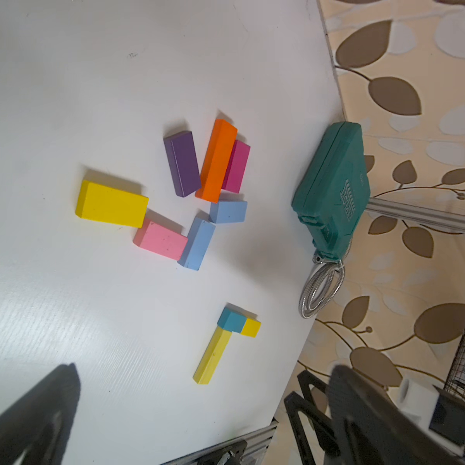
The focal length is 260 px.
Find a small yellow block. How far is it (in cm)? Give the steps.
Location: (105, 204)
Edge pixels: (78, 197), (144, 215)
Span in pixels = √((144 - 78)² + (215 - 197)²) = 68 px
Actual span ≈ 6.0 cm
Distance from the camera = focal length × actual span / span in pixels = 260 × 6.0 / 68 = 22.9 cm
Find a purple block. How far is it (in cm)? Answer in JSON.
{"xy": [179, 144], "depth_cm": 26.7}
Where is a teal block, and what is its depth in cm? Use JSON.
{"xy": [231, 322], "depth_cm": 42.7}
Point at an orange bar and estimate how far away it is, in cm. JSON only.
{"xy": [223, 131], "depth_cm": 30.1}
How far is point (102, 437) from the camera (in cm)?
32.0
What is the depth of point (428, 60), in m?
0.408
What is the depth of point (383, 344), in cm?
71.8
